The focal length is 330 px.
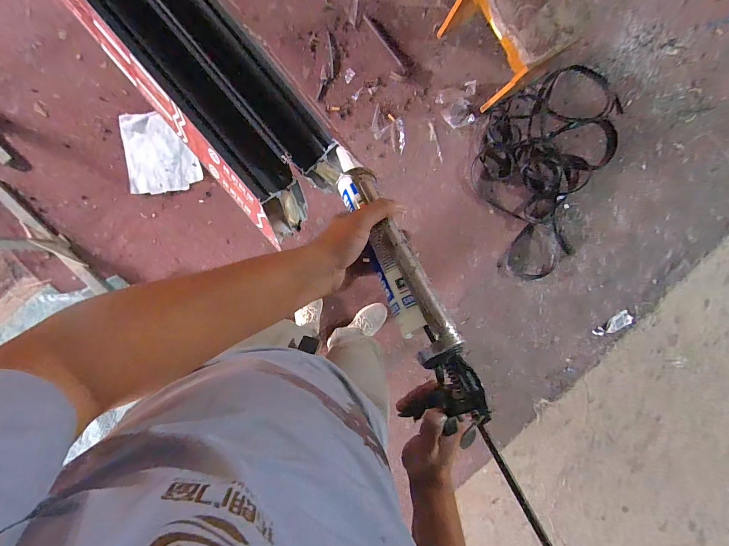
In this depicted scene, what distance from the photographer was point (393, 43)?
1.341m

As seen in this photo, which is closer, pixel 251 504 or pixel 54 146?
pixel 251 504

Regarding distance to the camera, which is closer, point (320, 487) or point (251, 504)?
point (251, 504)

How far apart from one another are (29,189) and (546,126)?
2038 mm

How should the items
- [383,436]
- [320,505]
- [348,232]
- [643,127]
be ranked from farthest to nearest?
[643,127], [383,436], [348,232], [320,505]

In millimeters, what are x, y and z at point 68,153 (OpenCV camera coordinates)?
(-1099, -444, 1232)

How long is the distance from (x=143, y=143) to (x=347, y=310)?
1015mm

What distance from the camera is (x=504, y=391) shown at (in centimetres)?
146.8

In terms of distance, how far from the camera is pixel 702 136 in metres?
1.443

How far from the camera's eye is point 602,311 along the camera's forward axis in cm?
147.5

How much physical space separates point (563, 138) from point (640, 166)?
0.358 m

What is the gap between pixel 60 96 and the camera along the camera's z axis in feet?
4.112

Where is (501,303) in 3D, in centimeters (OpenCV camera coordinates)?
(59.4, 13.3, 144.3)

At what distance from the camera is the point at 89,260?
4.129 feet

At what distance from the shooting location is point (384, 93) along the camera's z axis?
1348 mm

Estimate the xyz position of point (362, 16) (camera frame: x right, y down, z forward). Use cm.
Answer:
(-0.6, -103.4, 133.3)

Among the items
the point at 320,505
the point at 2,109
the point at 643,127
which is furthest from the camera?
the point at 643,127

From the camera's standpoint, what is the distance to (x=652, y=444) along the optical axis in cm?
149.3

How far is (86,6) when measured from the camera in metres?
0.429

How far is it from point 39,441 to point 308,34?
5.028 feet

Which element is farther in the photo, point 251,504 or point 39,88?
point 39,88

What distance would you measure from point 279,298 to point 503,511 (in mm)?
1687

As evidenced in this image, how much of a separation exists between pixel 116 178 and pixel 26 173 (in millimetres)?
289
